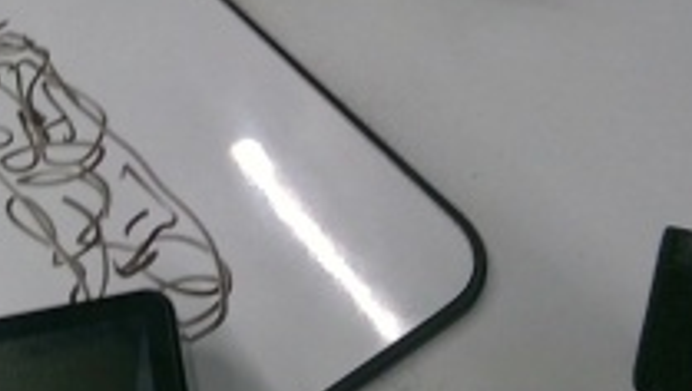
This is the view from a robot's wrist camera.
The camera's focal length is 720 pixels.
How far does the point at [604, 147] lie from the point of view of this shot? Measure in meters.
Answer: Depth: 0.22 m.
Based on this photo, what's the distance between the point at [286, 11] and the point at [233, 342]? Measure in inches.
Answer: About 5 in apart.
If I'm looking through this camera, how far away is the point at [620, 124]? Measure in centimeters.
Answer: Roughly 23 cm.
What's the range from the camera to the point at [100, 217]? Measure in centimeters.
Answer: 19 cm from the camera.
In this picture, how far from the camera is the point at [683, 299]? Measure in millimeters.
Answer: 88 mm.
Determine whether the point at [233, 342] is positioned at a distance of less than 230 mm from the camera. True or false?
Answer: true
